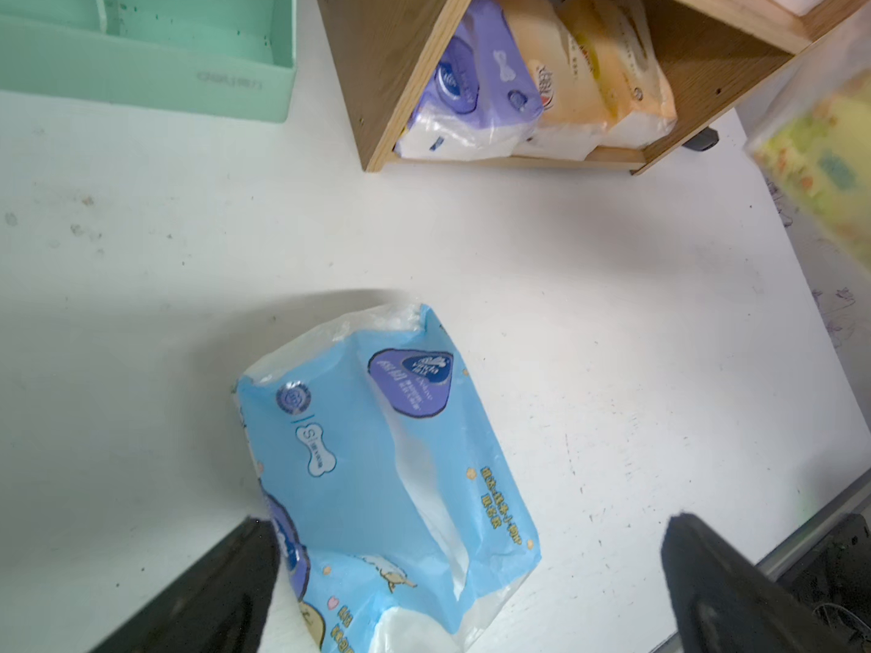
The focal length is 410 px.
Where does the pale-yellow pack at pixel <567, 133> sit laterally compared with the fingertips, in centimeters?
Close to 7.5 centimeters to the right.
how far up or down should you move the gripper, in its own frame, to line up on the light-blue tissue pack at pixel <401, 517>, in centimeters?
Move the gripper 6.7 centimeters down.
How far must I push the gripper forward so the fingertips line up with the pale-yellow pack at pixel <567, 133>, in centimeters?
It's 28.7 centimeters.
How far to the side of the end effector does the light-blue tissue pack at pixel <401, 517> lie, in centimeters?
Around 3.1 centimeters to the left.
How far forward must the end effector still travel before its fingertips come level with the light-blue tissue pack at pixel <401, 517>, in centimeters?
About 5.5 centimeters, forward only.
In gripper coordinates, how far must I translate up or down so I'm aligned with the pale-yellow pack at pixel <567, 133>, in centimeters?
It's 5.3 centimeters up in the gripper's frame.
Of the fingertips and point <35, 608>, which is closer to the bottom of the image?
Point <35, 608> is nearer the bottom of the image than the fingertips.
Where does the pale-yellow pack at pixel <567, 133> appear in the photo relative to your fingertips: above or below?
In the photo, the pale-yellow pack at pixel <567, 133> is above the fingertips.
